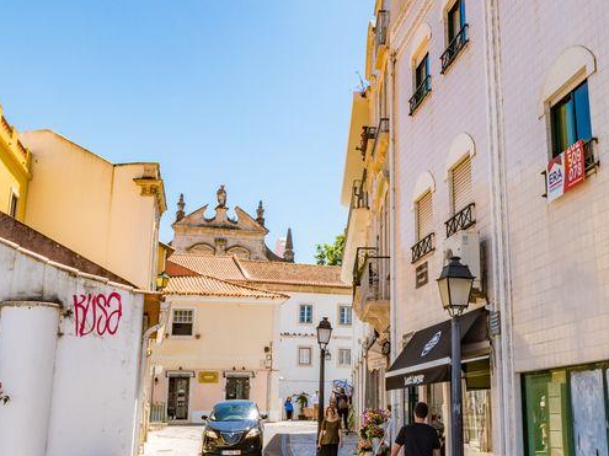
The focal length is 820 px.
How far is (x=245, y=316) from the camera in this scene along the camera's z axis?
47283mm

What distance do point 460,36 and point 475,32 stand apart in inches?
34.4

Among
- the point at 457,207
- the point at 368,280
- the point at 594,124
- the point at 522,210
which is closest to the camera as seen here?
the point at 594,124

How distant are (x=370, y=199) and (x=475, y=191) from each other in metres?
12.8

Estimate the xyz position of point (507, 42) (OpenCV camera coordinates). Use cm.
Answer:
(309, -283, 1210)

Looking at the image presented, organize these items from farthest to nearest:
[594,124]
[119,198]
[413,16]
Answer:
[119,198], [413,16], [594,124]

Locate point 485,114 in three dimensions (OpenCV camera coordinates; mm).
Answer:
(2906, -1817, 12876)

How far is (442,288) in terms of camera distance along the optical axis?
35.1ft

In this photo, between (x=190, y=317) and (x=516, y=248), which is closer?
(x=516, y=248)

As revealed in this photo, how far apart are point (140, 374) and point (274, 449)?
17.6 meters

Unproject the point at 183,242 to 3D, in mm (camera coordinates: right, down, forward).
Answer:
(-10349, 1191, 73250)

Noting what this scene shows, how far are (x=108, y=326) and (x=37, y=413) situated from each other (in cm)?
116

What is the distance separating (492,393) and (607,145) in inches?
180

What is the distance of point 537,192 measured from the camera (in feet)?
35.6

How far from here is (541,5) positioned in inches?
429

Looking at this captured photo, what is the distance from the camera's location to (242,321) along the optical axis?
155 feet

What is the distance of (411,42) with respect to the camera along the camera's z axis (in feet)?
58.5

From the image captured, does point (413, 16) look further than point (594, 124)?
Yes

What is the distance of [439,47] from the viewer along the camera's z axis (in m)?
15.6

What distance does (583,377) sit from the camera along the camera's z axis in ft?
31.0

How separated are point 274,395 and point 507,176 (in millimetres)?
37012

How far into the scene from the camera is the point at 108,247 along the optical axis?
26.5 metres
